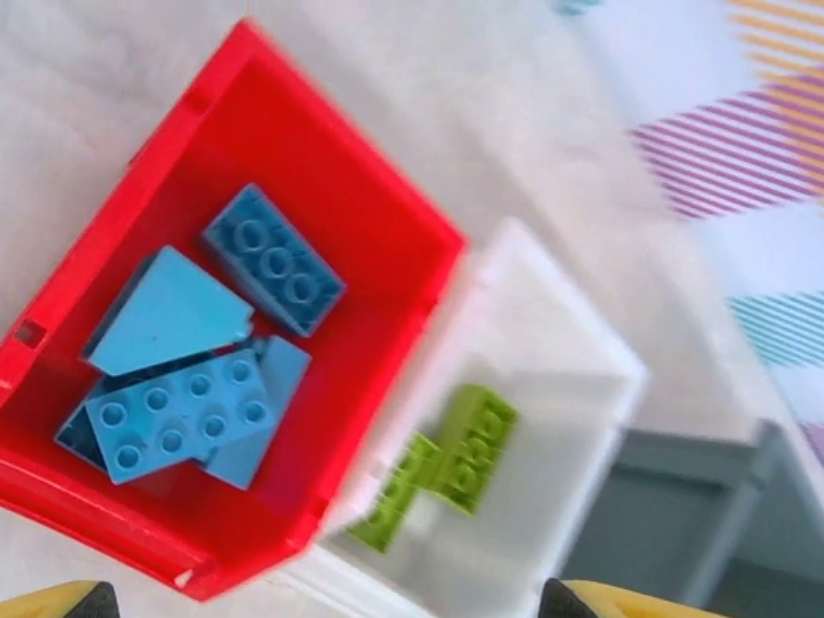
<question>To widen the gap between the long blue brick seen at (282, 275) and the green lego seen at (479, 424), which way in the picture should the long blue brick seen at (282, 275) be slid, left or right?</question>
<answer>left</answer>
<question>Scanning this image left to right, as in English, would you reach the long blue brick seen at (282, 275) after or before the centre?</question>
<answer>before</answer>
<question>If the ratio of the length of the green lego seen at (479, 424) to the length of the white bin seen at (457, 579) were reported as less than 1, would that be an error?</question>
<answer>no</answer>
